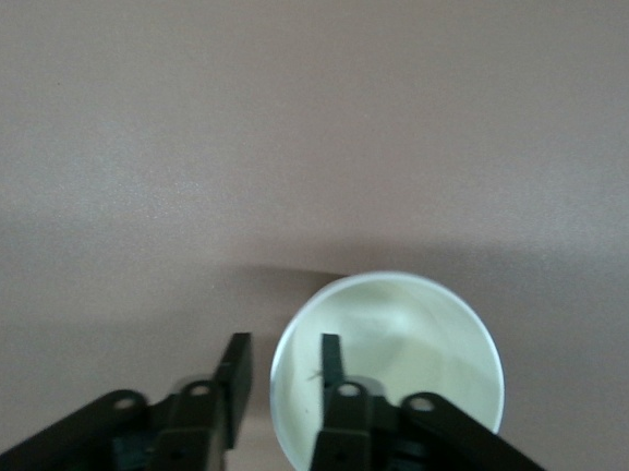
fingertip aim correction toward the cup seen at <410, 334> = 5.8 cm to the right / 0.1 cm up
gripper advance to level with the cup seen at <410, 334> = 3.9 cm
